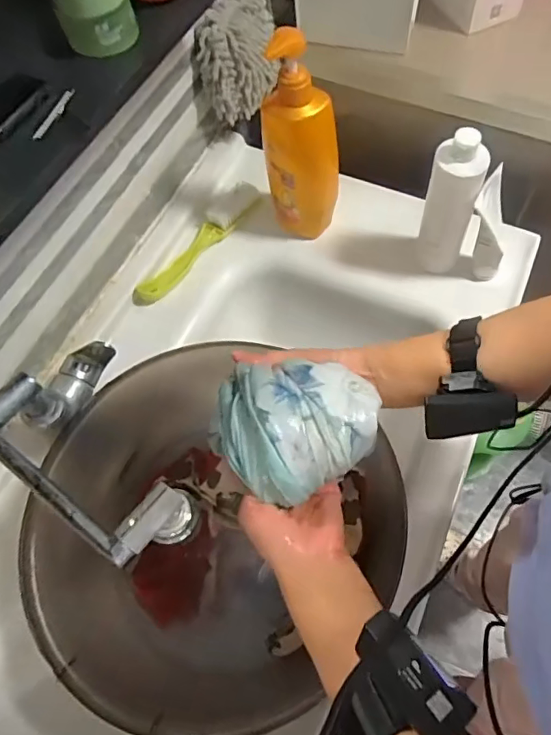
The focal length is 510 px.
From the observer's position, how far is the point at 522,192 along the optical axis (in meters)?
0.69

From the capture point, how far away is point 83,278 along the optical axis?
633 millimetres

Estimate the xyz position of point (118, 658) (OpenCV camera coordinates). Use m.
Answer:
(-0.149, 0.284, 0.514)

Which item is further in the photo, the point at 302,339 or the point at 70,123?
the point at 302,339

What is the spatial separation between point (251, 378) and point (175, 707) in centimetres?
30.7

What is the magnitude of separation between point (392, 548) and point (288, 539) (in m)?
0.21

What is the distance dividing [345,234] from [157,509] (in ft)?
1.53

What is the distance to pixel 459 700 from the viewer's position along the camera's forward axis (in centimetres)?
26.9

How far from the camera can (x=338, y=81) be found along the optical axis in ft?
2.40

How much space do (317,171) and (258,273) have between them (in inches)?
6.82

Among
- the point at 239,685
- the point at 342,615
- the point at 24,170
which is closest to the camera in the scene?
the point at 342,615

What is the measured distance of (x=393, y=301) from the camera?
698 millimetres

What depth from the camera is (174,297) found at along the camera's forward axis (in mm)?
718

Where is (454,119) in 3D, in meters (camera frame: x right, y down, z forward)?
(0.252, -0.343, 0.687)

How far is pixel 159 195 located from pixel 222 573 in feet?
1.64

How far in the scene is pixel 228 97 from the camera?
0.71 meters

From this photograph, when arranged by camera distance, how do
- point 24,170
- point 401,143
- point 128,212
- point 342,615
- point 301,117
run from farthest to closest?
point 401,143, point 128,212, point 301,117, point 24,170, point 342,615

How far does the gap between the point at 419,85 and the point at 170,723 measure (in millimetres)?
787

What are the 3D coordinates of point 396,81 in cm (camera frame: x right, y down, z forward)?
(17.1, -39.5, 69.5)

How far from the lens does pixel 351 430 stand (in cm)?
38.8

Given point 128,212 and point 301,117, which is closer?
point 301,117

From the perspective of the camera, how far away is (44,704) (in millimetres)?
584

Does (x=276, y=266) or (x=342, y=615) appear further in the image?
(x=276, y=266)
